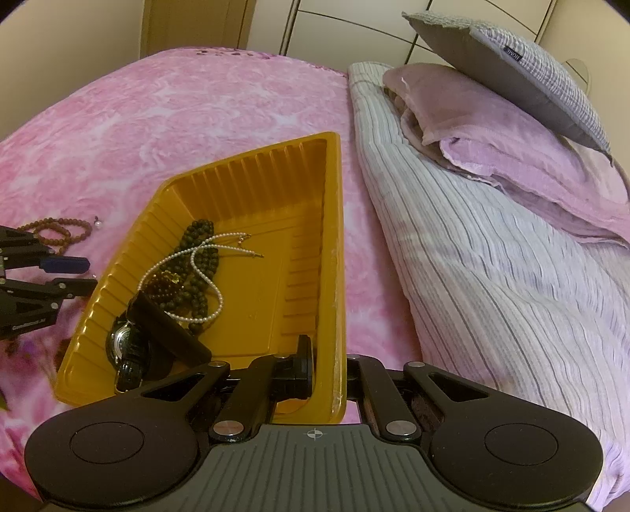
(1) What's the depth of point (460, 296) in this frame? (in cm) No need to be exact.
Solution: ~23 cm.
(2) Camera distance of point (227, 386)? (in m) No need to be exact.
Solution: ~0.08 m.
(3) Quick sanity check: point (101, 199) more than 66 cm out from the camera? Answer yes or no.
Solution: No.
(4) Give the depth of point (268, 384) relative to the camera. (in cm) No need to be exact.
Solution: ~8 cm.
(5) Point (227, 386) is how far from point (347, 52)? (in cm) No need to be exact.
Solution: ~231 cm.
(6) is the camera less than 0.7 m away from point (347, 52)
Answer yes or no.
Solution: No.
